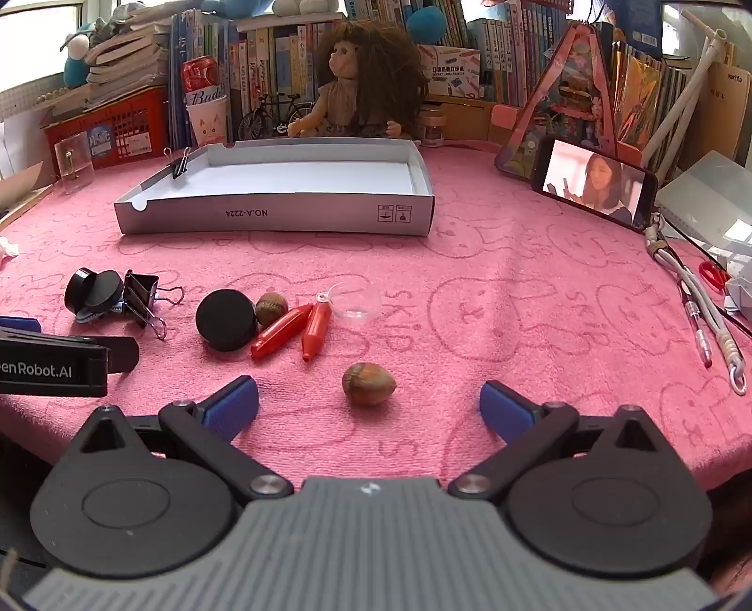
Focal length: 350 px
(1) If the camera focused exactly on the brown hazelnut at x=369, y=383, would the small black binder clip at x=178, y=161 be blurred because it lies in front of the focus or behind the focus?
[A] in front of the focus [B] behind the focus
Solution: B
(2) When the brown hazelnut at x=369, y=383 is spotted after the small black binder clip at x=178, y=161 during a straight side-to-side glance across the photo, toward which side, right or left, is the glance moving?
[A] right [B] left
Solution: A
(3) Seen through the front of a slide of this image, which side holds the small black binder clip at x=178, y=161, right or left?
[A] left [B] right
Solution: A
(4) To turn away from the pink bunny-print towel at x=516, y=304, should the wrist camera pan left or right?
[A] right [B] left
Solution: B
